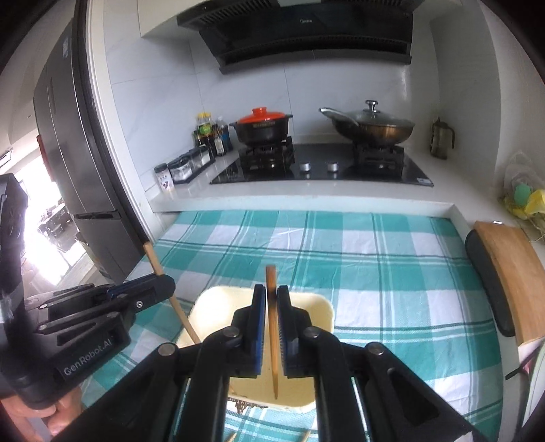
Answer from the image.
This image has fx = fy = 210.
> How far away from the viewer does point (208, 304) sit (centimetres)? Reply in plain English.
Seen from the camera, point (208, 304) lies at a depth of 24.3 cm.
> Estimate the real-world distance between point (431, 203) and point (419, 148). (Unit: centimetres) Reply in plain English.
The segment joining point (431, 203) and point (419, 148) has a length of 58.5 cm.
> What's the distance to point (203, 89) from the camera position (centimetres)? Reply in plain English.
From the viewpoint of this photo, point (203, 89) is 90.6 cm away.
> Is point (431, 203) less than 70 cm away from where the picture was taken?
Yes
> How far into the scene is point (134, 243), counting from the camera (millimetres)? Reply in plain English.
The estimated depth of point (134, 243) from the camera is 835 mm.
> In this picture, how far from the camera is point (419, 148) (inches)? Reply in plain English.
From the viewpoint of this photo, point (419, 148) is 30.6 in away.
